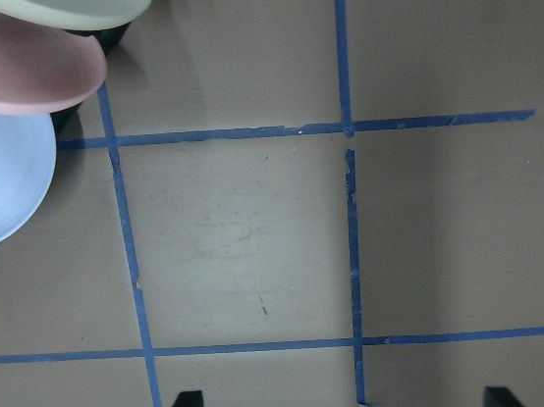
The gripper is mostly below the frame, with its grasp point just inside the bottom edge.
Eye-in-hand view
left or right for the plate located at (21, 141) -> To line up with the plate located at (21, 141), the gripper must shift left.
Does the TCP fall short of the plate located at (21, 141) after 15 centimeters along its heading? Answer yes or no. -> yes
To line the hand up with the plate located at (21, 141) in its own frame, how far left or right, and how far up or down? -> The alignment correction needed for the plate located at (21, 141) in the gripper frame is 28.6 centimeters left and 11.7 centimeters up.
